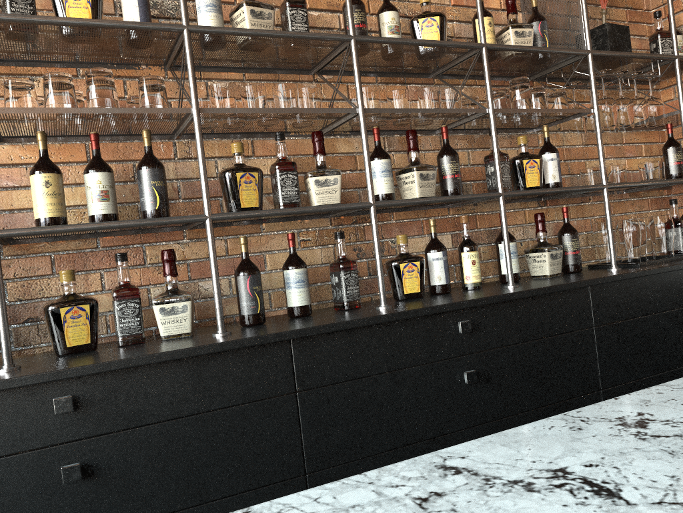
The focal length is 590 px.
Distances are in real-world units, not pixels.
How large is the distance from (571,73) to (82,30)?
216 cm

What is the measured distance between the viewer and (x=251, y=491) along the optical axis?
5.47 ft

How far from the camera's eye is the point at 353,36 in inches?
79.1

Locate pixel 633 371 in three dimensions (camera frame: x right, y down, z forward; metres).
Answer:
(1.16, 0.46, 2.34)

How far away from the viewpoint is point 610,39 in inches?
106

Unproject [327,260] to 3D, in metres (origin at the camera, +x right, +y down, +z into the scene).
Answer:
(-0.05, 0.01, 2.33)

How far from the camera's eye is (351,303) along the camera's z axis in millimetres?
2097

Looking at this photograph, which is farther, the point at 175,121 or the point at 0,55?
the point at 175,121

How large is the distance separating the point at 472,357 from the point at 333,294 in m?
0.53

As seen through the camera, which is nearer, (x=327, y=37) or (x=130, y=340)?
(x=130, y=340)

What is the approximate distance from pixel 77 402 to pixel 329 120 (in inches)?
49.6

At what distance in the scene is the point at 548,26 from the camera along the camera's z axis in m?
2.68

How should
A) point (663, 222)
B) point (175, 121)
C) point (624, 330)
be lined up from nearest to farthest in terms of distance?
1. point (175, 121)
2. point (624, 330)
3. point (663, 222)

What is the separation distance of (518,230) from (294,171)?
123cm

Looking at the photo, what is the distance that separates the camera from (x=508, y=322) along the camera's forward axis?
2.09 m

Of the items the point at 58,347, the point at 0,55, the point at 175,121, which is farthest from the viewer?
the point at 175,121

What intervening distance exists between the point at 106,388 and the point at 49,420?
0.15 meters

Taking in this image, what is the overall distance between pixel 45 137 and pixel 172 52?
1.66 ft

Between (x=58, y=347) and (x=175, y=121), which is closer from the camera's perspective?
(x=58, y=347)

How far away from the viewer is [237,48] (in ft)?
6.57

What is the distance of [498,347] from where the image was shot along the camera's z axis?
81.9 inches

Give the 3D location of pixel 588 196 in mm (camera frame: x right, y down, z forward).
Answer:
(1233, -301, 2952)

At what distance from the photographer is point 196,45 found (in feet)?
6.36
